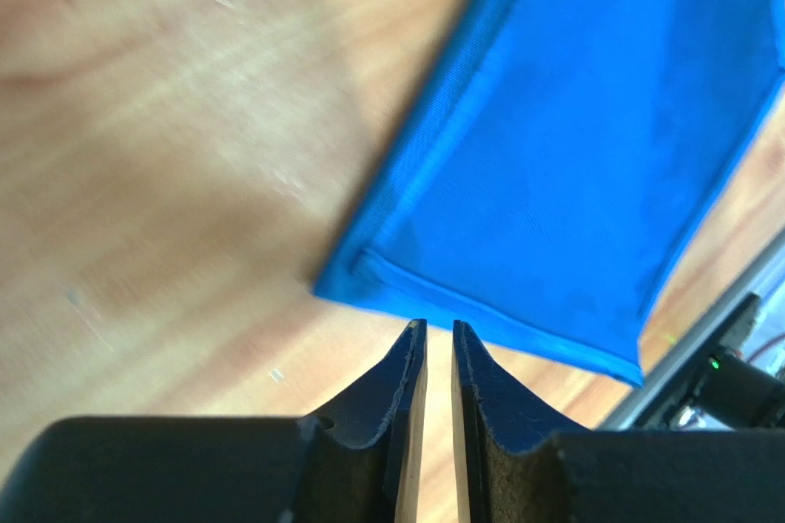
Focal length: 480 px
<question>If the end effector travels 0.05 m straight along where it's pointed, does it stop short of the cloth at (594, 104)?
1) Yes
2) No</question>
<answer>1</answer>
<question>How much lateral travel brings the tool tip in line with the cloth?
1) left: 0.066 m
2) right: 0.066 m</question>
<answer>2</answer>
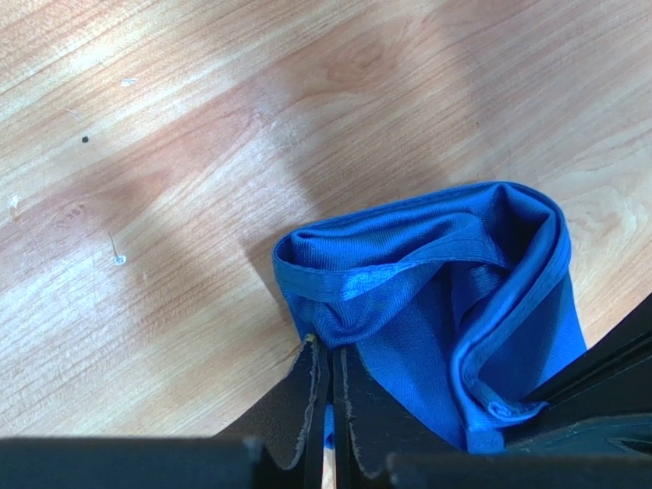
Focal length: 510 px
<question>How much lateral travel brings the tool tip in line with the bright blue cloth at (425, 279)?
1) left: 0.027 m
2) right: 0.027 m</question>
<answer>2</answer>
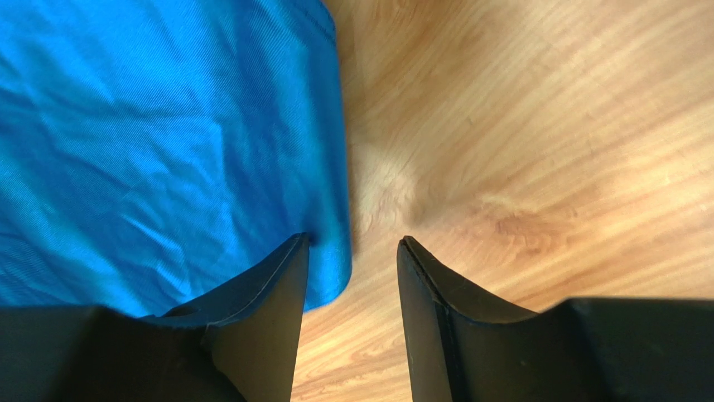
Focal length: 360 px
<question>How much lateral travel brings the tool tip in line with the cloth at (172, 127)?
1) right: 0.076 m
2) left: 0.076 m</question>
<answer>2</answer>
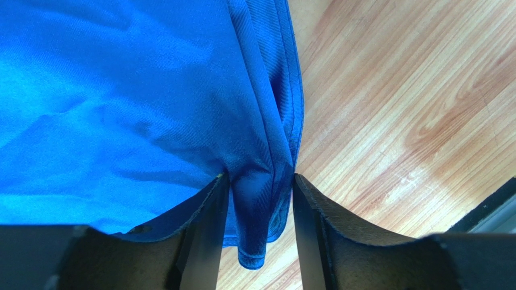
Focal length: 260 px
<question>How much lateral travel brings the tool tip in line with the cloth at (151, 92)?
1) left: 0.055 m
2) right: 0.055 m</question>
<answer>1</answer>
